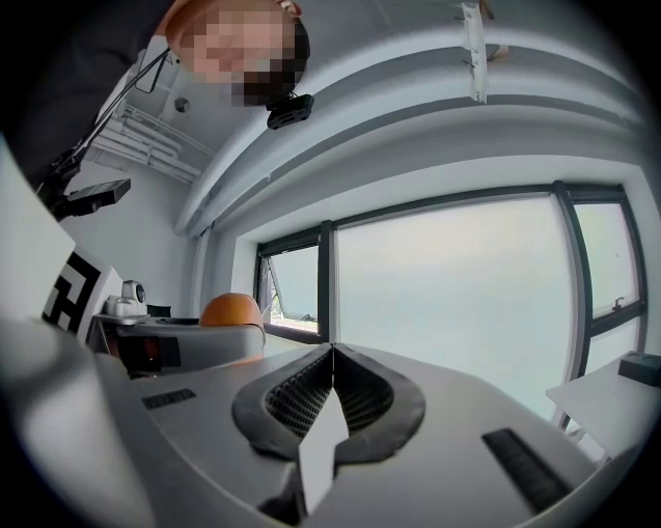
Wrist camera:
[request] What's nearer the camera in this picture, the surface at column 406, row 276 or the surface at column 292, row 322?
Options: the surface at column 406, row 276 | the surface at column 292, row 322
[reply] the surface at column 406, row 276
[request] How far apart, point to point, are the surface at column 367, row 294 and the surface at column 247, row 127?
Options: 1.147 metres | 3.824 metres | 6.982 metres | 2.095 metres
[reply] 1.147 metres
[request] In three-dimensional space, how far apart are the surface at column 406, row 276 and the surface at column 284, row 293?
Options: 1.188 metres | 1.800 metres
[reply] 1.188 metres
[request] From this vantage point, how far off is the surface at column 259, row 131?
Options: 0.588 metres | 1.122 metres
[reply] 0.588 metres
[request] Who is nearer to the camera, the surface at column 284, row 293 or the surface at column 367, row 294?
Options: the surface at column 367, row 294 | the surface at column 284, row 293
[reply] the surface at column 367, row 294
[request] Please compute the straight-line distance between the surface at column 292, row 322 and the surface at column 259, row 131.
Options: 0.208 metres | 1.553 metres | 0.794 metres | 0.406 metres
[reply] 1.553 metres
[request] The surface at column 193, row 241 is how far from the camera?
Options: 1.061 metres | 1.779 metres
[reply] 1.779 metres
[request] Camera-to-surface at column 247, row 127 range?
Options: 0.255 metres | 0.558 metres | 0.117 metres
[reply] 0.558 metres
